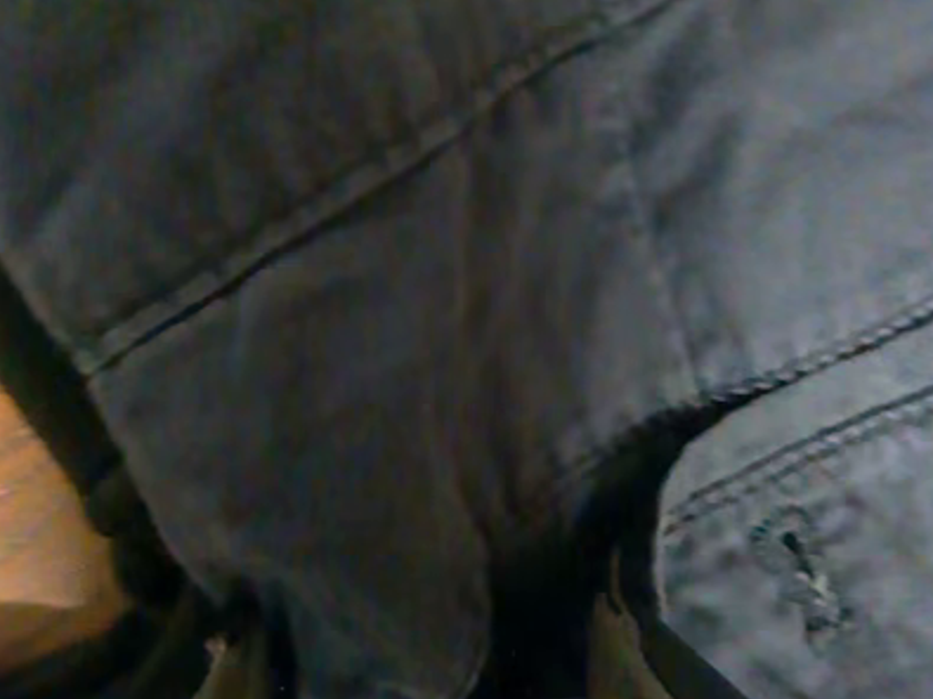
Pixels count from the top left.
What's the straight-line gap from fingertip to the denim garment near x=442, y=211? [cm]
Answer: 5.8
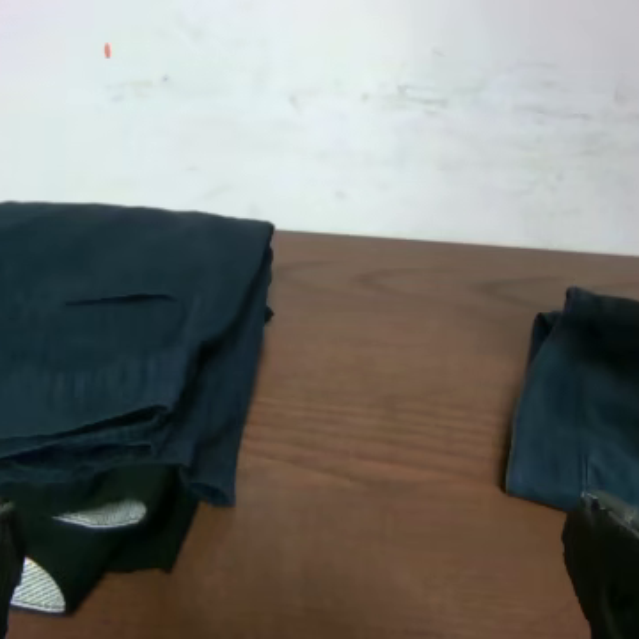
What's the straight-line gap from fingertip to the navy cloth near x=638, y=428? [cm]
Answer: 32.7
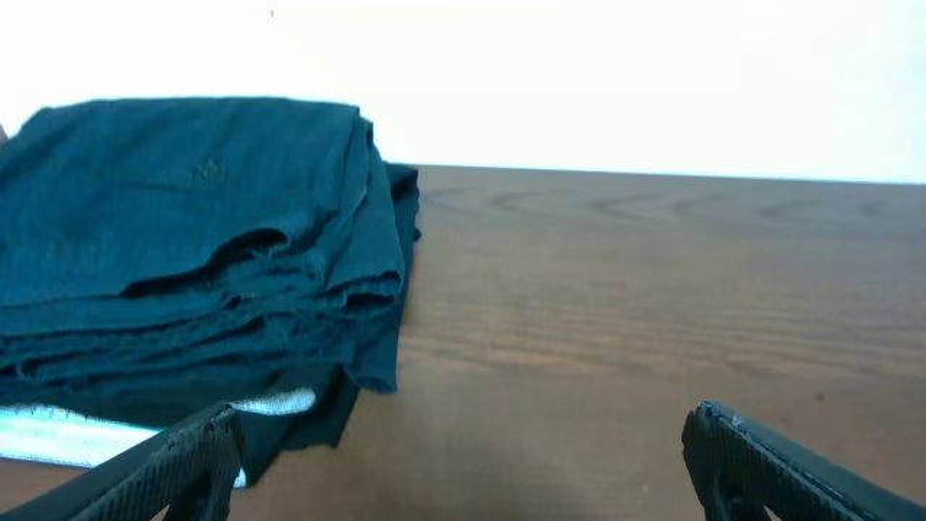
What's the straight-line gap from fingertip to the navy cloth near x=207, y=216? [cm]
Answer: 26.0
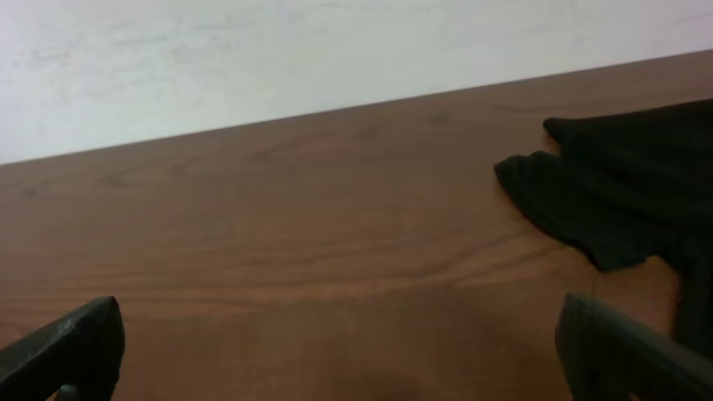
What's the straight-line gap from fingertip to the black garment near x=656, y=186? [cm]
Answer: 32.8
